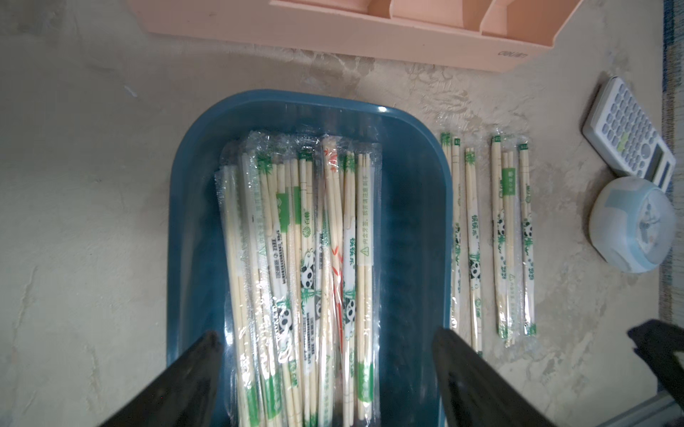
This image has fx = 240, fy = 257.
Prompt: Hooking the storage box @ (457, 39) and towing it rightward across the picture would take it which way, toward the centre or away from the centre?
Response: Away from the centre.

Prompt: For the calculator to come late in a sideways sweep across the picture, which side should the sweep start on, right or left?
Response: Left.

